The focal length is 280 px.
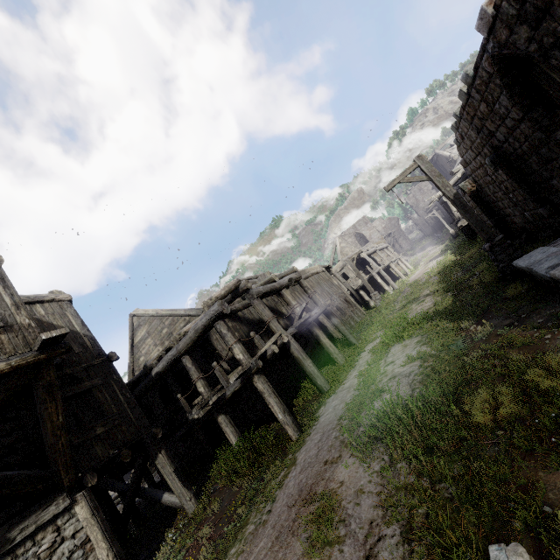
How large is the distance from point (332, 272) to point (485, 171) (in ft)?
52.0

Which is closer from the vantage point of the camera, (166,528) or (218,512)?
(218,512)

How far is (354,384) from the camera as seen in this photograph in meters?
8.47

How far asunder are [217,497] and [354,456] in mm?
5574

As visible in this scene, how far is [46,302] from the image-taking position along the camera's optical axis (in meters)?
9.04

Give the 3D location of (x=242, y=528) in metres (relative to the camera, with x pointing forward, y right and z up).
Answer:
(5.85, -0.78, -5.20)

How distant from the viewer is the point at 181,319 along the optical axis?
13.7m

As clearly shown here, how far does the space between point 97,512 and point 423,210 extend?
7404 centimetres

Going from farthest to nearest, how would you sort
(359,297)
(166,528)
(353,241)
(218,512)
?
1. (353,241)
2. (359,297)
3. (166,528)
4. (218,512)

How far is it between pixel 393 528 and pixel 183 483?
24.4ft

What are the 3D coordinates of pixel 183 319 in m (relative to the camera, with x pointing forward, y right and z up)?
(13.62, -4.70, -1.94)

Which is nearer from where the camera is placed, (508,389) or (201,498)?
(508,389)

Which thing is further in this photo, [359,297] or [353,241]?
[353,241]

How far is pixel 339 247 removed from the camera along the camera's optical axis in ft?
109

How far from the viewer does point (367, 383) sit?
7.87m

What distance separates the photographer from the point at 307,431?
7.37 meters

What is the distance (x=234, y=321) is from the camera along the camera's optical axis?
13125 millimetres

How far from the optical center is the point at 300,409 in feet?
34.2

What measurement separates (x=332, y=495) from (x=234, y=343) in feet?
17.6

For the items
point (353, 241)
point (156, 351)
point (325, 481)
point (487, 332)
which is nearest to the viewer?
point (325, 481)

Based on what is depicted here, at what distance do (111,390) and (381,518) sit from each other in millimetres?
8316

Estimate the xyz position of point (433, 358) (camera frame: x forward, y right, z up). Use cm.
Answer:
(622, 341, -174)

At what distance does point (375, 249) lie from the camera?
108 feet
